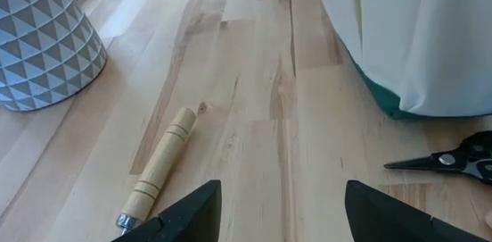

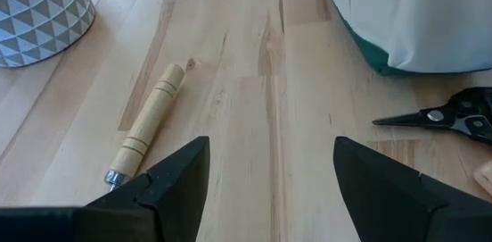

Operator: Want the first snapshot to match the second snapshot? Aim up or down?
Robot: Down.
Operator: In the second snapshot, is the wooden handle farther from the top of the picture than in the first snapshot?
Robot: No.
